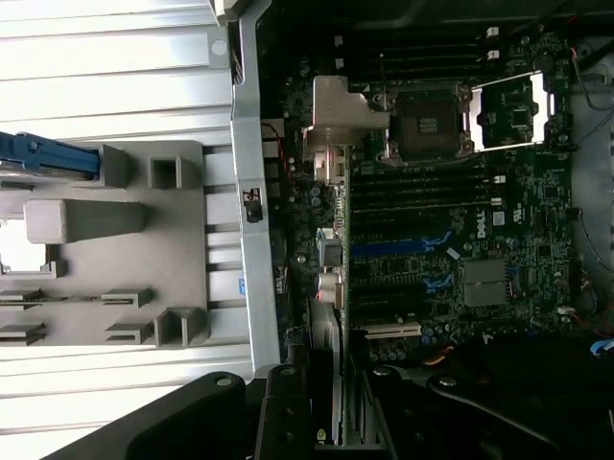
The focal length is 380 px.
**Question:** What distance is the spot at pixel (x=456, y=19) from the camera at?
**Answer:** 34.8cm.

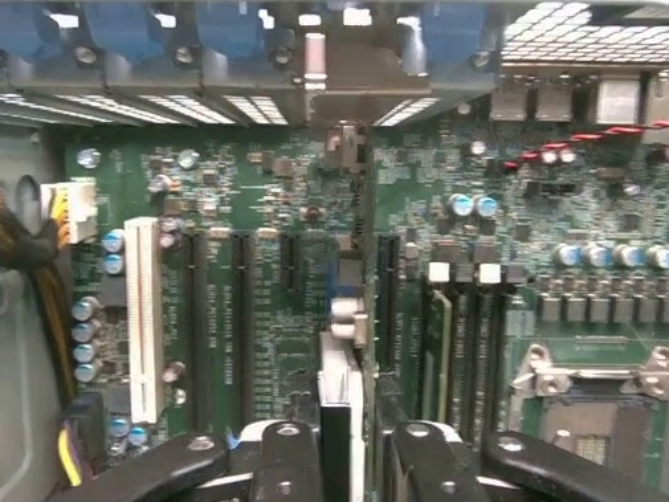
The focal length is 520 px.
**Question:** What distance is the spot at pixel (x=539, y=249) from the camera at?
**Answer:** 22.7cm.

